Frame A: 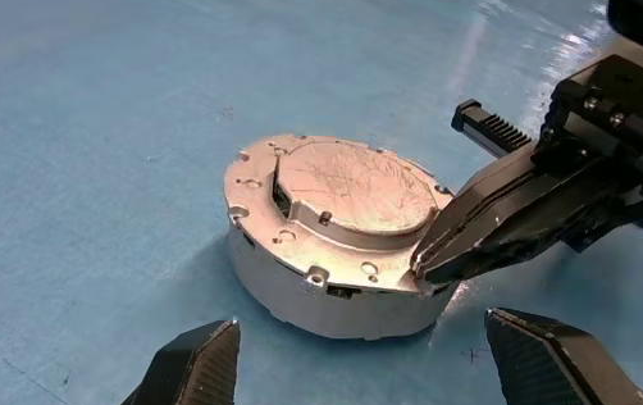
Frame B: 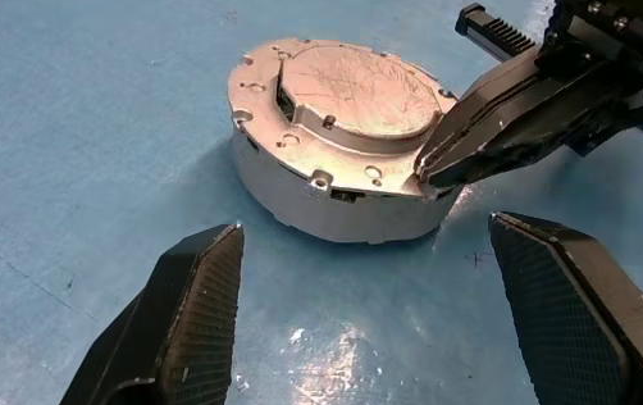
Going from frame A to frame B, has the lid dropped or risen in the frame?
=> risen
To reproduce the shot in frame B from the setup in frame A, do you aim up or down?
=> down
